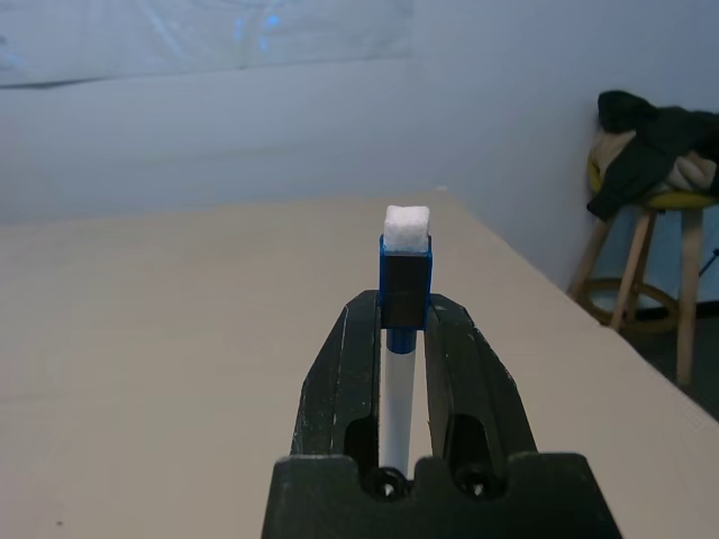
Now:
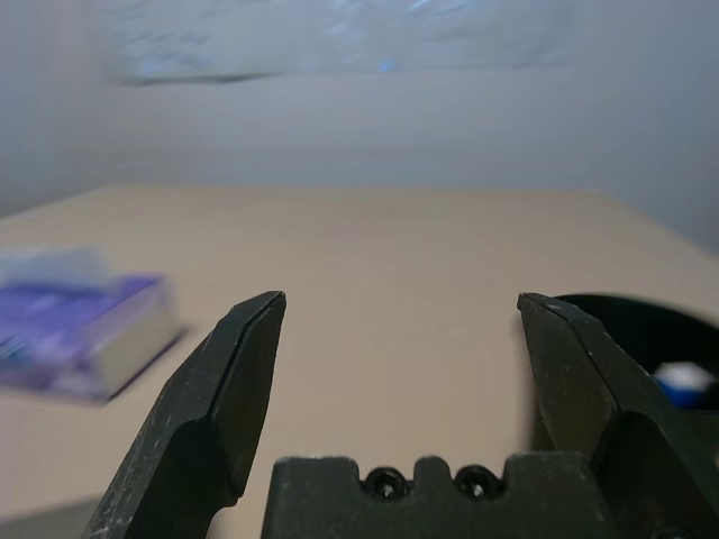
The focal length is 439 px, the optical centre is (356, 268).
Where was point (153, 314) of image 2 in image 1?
out of view
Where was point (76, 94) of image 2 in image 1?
out of view
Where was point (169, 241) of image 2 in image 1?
out of view
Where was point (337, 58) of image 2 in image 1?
[173, 60]
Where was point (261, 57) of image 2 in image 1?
[82, 61]
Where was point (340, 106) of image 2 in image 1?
[185, 111]
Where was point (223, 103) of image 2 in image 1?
[44, 115]
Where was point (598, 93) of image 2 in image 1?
[440, 87]
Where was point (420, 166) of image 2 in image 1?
[280, 169]
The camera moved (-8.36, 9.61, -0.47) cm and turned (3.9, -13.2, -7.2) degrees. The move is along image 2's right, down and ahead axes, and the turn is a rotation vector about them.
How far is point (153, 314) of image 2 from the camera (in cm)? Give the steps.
Match in image 1: out of view, so can't triangulate
Depth ≈ 36.0 cm
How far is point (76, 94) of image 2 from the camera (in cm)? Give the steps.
Match in image 1: out of view, so can't triangulate
Depth ≈ 134.3 cm
